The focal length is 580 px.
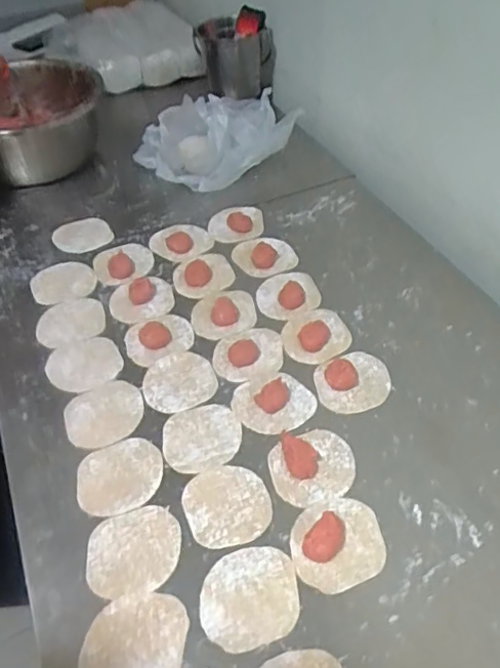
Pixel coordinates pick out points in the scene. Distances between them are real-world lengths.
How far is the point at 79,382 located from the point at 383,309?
1.270 ft

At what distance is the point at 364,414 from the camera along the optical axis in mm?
633

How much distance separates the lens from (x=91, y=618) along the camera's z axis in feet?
1.644

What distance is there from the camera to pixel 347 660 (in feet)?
1.529

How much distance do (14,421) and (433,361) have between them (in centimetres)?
49.0

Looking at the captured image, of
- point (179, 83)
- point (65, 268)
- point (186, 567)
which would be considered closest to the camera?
point (186, 567)

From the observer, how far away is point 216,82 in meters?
1.191

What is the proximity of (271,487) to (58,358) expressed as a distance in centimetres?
31.2

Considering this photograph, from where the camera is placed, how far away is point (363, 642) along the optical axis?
0.474 metres

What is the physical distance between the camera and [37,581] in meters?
0.526

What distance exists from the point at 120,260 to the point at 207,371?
0.246 meters

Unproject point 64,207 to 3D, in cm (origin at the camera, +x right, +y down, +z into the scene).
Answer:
(-33.2, -22.6, 102.8)

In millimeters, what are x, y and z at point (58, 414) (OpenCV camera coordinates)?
(-215, 91, 652)

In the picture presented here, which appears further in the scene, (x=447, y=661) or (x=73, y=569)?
(x=73, y=569)

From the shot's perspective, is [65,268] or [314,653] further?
[65,268]

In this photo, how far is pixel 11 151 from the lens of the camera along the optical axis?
1014 millimetres

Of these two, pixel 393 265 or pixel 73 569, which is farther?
pixel 393 265

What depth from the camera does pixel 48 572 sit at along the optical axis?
52.9cm

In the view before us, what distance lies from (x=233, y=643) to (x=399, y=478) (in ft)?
0.715

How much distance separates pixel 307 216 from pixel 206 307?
0.243 meters

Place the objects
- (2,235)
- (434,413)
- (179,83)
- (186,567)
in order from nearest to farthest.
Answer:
(186,567), (434,413), (2,235), (179,83)

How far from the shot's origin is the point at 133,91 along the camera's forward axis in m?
1.287

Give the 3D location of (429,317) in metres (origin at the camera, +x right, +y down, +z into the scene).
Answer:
(0.226, -0.021, 0.725)
